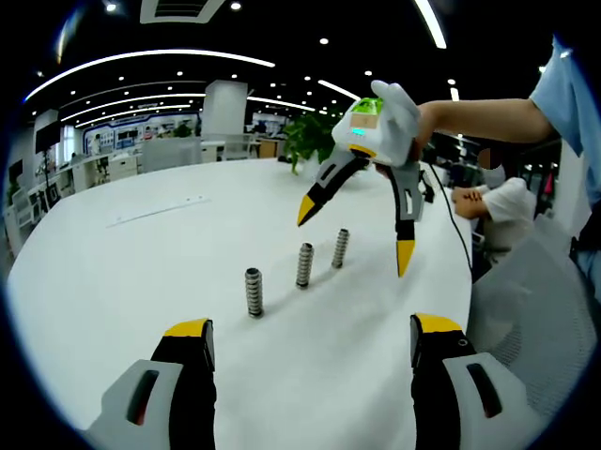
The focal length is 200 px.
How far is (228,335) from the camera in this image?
0.161 m

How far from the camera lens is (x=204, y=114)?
401.6 cm

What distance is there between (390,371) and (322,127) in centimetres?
65.9

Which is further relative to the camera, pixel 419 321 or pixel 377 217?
pixel 377 217

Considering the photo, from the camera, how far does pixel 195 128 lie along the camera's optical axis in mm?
4605

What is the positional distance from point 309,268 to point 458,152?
581.9 cm

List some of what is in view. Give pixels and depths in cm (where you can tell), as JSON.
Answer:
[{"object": "bench", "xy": [114, 271]}, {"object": "springs", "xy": [305, 265], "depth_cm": 22.5}, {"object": "mesh chair", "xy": [534, 308]}, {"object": "leafy plant", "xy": [305, 141], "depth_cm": 65.4}]

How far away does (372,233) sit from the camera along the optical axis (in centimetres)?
40.4

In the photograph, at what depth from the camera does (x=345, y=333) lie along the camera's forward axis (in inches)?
7.21

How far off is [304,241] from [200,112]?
626.5cm

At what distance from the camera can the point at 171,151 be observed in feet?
3.386

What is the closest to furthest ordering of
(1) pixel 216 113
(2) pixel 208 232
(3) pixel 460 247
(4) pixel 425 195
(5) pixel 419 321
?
1. (5) pixel 419 321
2. (2) pixel 208 232
3. (3) pixel 460 247
4. (4) pixel 425 195
5. (1) pixel 216 113

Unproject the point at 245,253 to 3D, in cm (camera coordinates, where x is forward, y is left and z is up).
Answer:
(28.9, 9.6, -3.9)

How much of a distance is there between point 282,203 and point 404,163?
1.179ft

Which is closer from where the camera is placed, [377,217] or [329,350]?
[329,350]

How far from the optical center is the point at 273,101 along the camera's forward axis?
511.9 centimetres

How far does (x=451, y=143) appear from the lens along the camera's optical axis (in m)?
4.009

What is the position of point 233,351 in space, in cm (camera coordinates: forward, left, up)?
(14.7, 6.9, -11.2)
